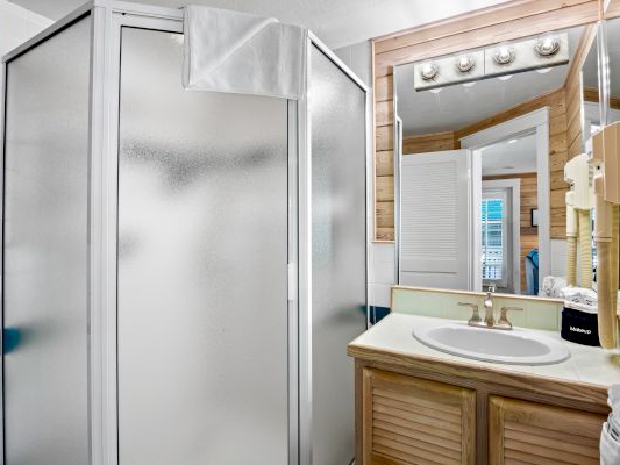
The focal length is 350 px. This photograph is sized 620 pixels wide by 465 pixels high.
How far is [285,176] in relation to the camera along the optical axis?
4.52ft

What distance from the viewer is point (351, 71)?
6.17ft

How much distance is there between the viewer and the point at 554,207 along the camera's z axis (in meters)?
1.53

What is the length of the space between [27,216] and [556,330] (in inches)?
89.7

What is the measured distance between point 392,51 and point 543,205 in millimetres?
1129

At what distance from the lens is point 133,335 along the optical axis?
3.81 ft

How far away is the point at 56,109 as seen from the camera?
1.32m

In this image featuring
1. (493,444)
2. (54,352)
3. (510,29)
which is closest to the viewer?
(493,444)

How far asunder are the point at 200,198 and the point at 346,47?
54.6 inches

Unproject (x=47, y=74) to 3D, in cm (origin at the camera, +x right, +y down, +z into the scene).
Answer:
(-100, -60, 138)

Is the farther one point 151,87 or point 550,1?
point 550,1

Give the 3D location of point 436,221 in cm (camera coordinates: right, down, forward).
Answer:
(67, -6, 183)

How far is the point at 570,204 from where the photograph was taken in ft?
4.81

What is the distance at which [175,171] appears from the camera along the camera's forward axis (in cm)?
121

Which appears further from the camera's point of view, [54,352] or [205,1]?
[205,1]

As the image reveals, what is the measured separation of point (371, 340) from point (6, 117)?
6.15 ft

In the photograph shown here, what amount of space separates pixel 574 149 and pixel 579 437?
3.64 feet

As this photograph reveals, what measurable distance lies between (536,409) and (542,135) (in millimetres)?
1166

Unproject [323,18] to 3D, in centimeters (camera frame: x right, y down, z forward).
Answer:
(7, -110, 180)

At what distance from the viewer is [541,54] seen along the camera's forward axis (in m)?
1.58

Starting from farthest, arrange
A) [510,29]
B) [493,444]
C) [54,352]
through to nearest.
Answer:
[510,29] > [54,352] > [493,444]

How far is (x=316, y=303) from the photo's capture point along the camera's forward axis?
4.92 ft

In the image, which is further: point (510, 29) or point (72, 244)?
point (510, 29)
